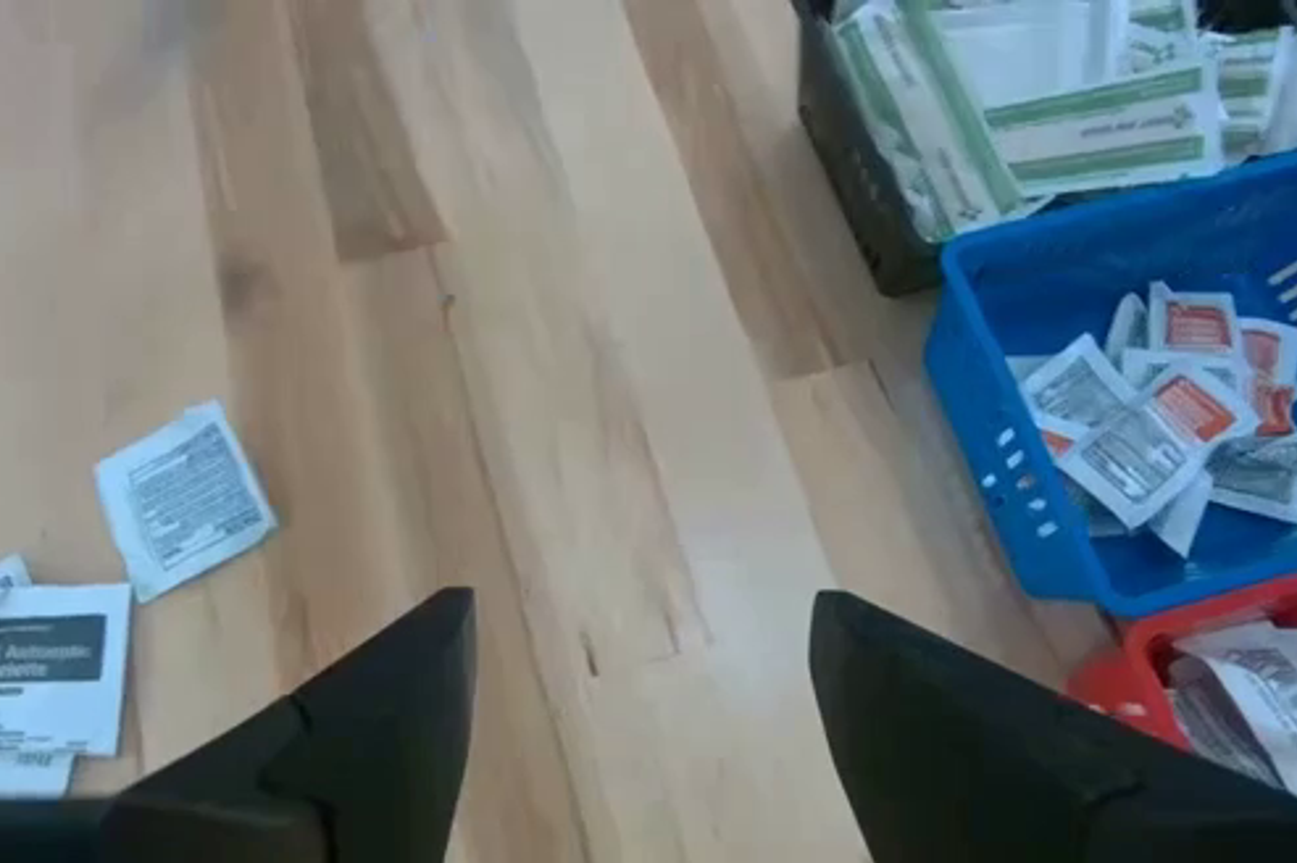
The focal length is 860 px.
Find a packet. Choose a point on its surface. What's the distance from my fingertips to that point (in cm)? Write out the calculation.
Where the fingertips would meet: at (647, 623), depth ≈ 10.9 cm
Packet: at (1266, 469), depth ≈ 26.7 cm
Ahead = object depth - fingertip depth = 26.7 - 10.9 = 15.8 cm
Right of the fingertips ≈ 21.2 cm
Down from the fingertips ≈ -2.1 cm
Straight-line distance = √(ahead² + right² + down²) = √(15.8² + 21.2² + (-2.1)²) = 26.5 cm
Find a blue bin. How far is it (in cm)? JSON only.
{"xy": [1279, 232], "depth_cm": 27.9}
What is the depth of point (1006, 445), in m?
0.245
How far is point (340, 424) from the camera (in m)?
0.286
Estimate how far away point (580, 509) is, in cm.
27.7
